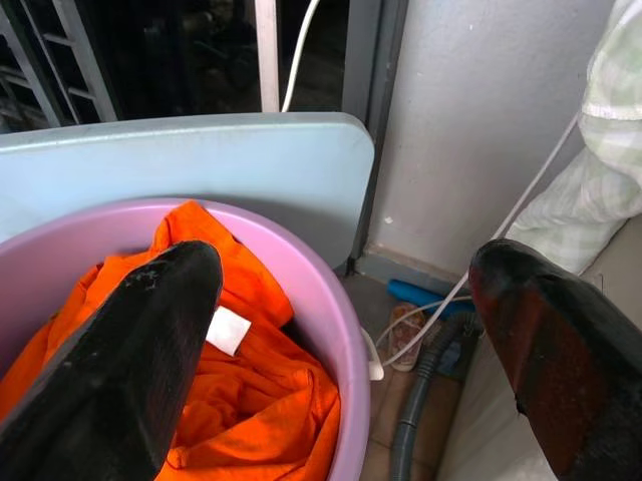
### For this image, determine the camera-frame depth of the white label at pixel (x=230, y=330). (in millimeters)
322

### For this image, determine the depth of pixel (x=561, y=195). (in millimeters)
341

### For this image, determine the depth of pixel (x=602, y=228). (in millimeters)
336

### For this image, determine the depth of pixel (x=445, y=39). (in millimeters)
650

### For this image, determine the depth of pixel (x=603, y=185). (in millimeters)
294

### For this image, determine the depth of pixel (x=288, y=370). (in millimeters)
306

